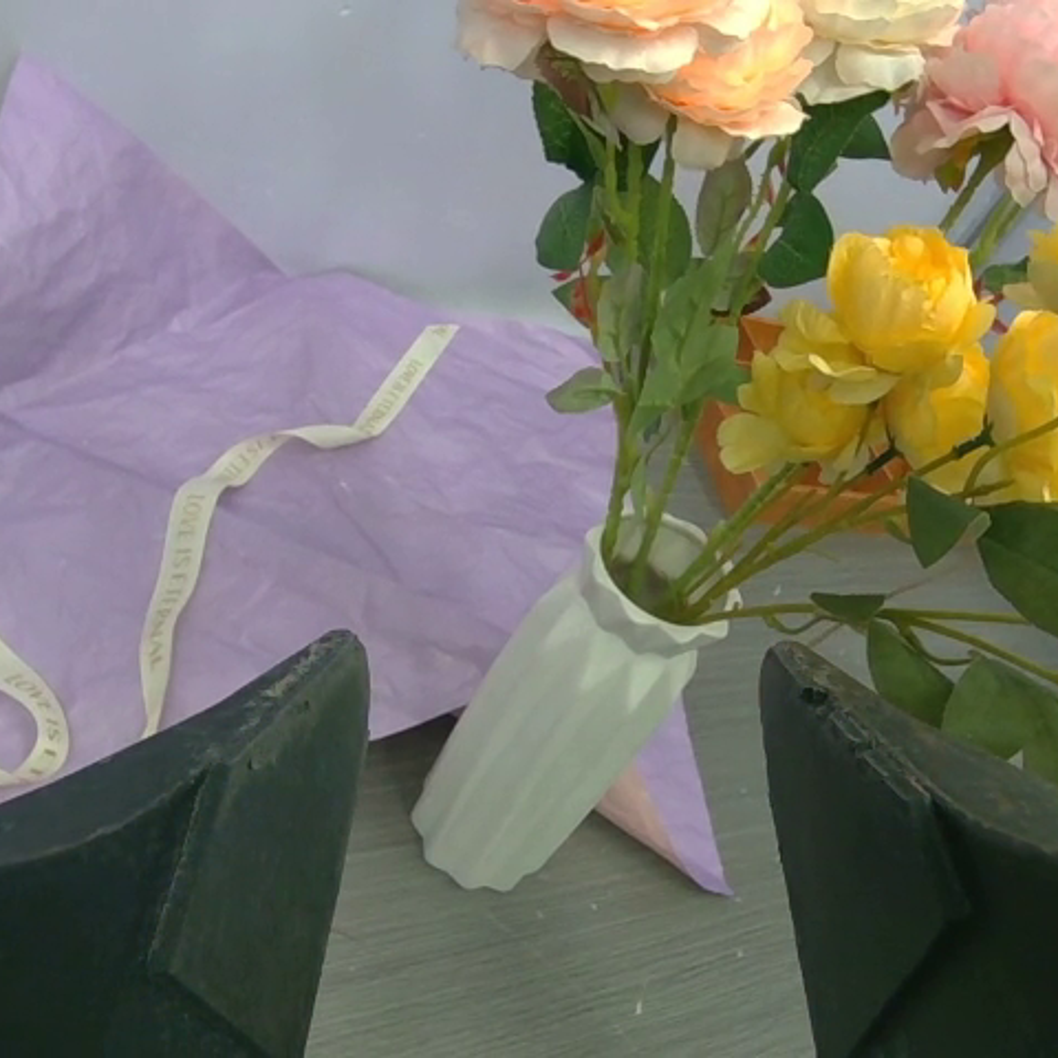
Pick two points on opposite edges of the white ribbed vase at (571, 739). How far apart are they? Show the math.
Physical size ≈ 7.7 cm
Endpoints: (487, 675), (619, 775)
Size in pixels = √((619 - 487)² + (775 - 675)²) = 166 px
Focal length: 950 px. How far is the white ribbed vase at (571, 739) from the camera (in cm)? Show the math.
Distance from the camera = focal length × physical size / size in pixels = 950 × 7.7 / 166 = 44.1 cm
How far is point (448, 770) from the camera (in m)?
0.49
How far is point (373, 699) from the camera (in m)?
0.53
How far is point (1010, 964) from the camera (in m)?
0.06
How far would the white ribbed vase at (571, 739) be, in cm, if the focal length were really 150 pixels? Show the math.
Distance from the camera = focal length × physical size / size in pixels = 150 × 7.7 / 166 = 7.0 cm
